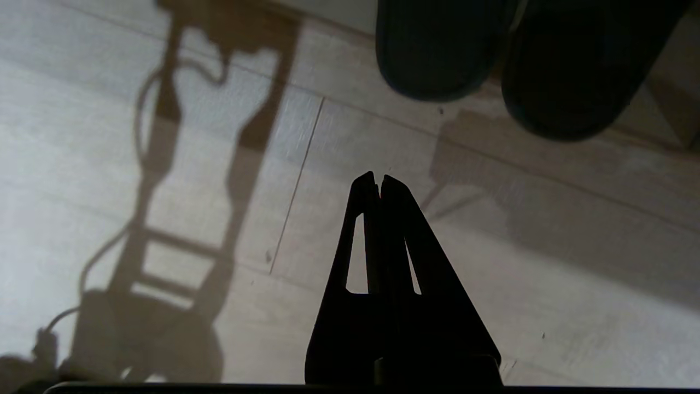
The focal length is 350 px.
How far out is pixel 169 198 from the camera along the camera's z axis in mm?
367

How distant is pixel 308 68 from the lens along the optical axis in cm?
31.7

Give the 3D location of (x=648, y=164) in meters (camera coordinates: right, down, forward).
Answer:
(0.265, -0.030, 0.314)

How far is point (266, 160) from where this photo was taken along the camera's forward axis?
0.346 metres

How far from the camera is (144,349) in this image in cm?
42.6

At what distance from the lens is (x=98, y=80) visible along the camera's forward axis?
337 millimetres

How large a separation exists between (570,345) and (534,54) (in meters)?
0.317

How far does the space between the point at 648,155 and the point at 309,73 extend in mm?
312

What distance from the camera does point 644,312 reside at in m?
0.353

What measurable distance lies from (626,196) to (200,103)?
408 mm

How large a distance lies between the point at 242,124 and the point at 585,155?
12.52 inches

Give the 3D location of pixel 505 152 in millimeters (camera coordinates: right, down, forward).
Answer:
(139, -42, 322)

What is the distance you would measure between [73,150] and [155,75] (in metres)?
0.125

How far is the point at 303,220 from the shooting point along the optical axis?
0.360 meters

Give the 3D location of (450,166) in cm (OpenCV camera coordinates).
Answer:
(9.2, -3.0, 33.0)

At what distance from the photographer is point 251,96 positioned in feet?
1.078

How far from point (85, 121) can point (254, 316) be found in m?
0.267

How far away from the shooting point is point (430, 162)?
1.087ft
